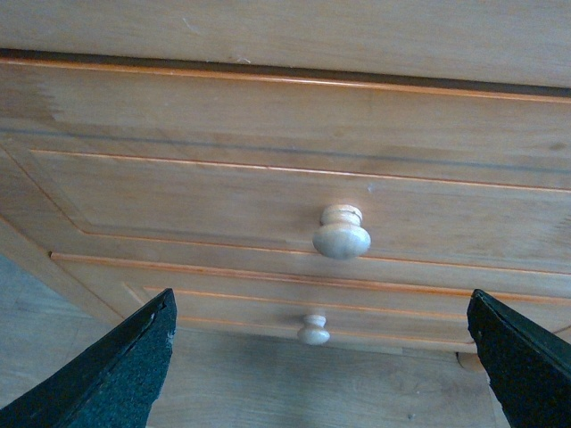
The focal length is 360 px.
Operator: In this wrist-camera shot, is the drawer seen at (220, 299) to the right or the left of the knob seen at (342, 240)?
Robot: left
Operator: Quick one: the knob wider than 36 millimetres?
Robot: No
Operator: Depth from the camera, the knob as reference: is the drawer seen at (220, 299) farther or closer?
Robot: farther
